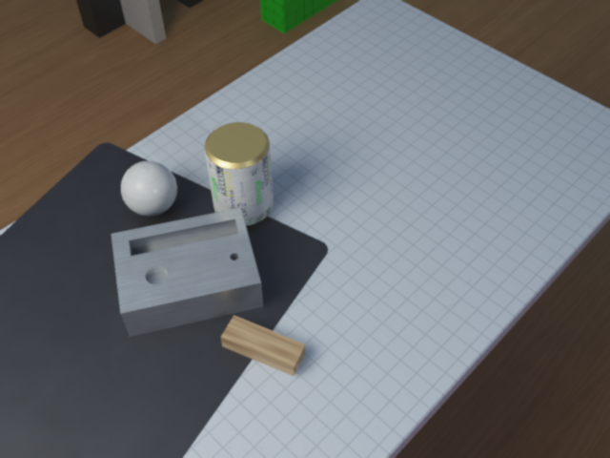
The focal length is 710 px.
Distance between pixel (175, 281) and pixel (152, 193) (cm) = 12.7
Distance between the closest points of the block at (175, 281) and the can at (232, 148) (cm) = 0.7
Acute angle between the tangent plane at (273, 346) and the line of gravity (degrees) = 90
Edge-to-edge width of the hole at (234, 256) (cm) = 1.0
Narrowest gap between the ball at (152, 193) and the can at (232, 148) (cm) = 4.2
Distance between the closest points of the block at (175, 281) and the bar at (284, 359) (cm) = 1.5
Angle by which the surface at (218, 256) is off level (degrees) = 0
